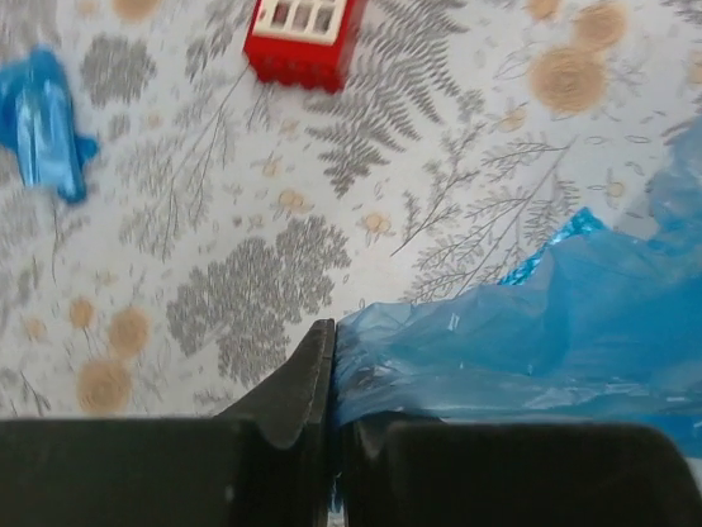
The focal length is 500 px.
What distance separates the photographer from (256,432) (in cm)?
3.5

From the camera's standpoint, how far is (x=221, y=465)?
0.103 feet

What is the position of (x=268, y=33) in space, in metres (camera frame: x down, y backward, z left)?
(-0.146, -0.317, 0.053)

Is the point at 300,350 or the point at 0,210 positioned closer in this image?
the point at 300,350

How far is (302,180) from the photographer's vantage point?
0.334 m

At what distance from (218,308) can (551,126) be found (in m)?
0.245

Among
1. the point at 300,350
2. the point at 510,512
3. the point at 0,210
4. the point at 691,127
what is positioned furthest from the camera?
the point at 0,210

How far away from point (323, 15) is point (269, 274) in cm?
16.7

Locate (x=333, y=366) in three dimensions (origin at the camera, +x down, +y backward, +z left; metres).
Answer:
(0.022, -0.105, 0.004)

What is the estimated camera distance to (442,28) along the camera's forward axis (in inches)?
13.29

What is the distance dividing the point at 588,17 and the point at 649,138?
0.090 meters

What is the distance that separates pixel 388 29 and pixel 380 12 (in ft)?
0.049

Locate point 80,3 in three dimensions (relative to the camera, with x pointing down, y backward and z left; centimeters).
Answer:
(-20.1, -37.9, 20.9)

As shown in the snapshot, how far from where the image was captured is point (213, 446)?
32 mm

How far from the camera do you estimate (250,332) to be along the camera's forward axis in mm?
322

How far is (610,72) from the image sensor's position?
31.9 cm

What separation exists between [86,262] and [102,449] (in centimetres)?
35.6

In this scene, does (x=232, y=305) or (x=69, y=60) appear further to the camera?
(x=69, y=60)

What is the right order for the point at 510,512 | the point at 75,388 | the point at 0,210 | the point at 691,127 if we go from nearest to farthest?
the point at 510,512, the point at 691,127, the point at 75,388, the point at 0,210

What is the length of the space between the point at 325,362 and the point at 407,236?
0.724 feet

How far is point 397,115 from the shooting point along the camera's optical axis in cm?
33.2

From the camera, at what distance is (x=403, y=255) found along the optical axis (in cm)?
31.8
